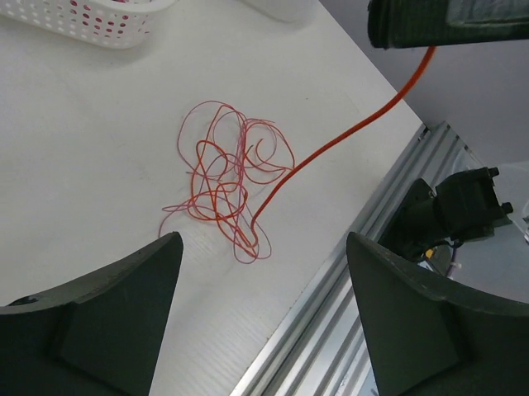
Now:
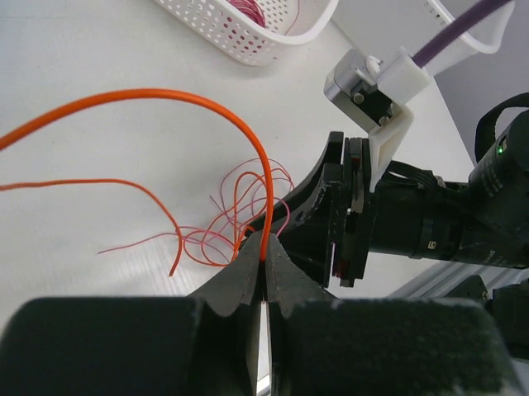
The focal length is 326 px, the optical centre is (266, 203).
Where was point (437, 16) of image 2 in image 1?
out of view
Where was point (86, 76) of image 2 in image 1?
out of view
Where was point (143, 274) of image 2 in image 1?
hidden
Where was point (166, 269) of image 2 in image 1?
hidden
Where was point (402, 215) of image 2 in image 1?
moved
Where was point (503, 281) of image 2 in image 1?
[441, 174]
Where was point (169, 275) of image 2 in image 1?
hidden
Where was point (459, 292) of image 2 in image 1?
[408, 200]
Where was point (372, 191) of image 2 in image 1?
moved
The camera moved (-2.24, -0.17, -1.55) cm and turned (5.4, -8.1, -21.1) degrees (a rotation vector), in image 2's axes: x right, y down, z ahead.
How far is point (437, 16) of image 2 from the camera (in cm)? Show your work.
Same point in image 1: out of view, so can't triangulate
Depth by eye ≈ 43.5 cm
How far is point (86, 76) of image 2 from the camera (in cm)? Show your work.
Same point in image 1: out of view, so can't triangulate
Depth by eye ≈ 34.5 cm
